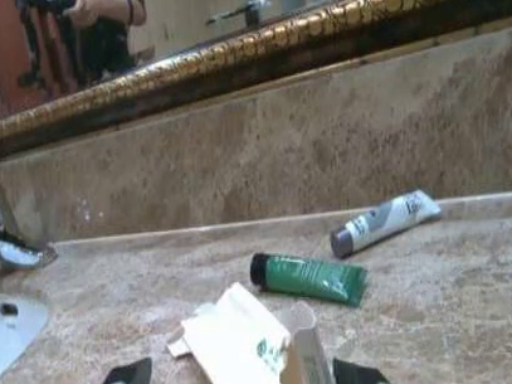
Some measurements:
Where along the depth axis is the dark green tube seen at [298, 276], counting from the camera? Round it. Say it as you would aloud.

Thirty-six centimetres.

Work out how long the dark green tube seen at [298, 276] is. Round it. Say it as you would aloud.

Ten centimetres.

How big is the small white tube seen at [401, 213] along its longest side? Round it. Say it as you would aloud.

Eleven centimetres.

distance the dark green tube seen at [298, 276] and the small white tube seen at [401, 213]
Round it. Say it as you would aloud.

Thirteen centimetres.

